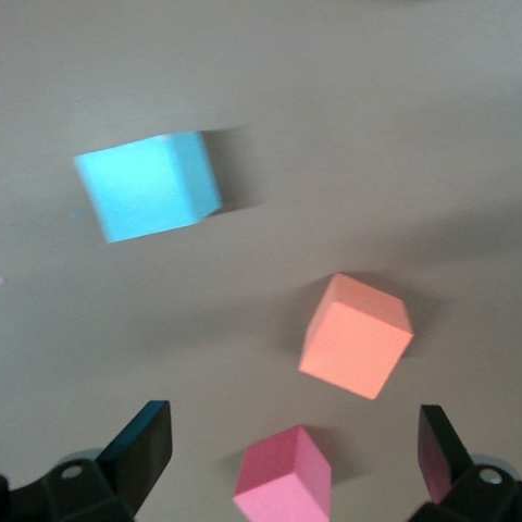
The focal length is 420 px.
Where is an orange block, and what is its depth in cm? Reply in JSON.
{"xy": [358, 337], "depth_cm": 29.4}
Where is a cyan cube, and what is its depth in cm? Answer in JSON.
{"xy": [150, 185], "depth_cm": 26.8}
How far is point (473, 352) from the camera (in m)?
0.361
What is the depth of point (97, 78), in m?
0.304
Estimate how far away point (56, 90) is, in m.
0.308
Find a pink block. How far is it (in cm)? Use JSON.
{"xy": [283, 484], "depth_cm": 34.3}
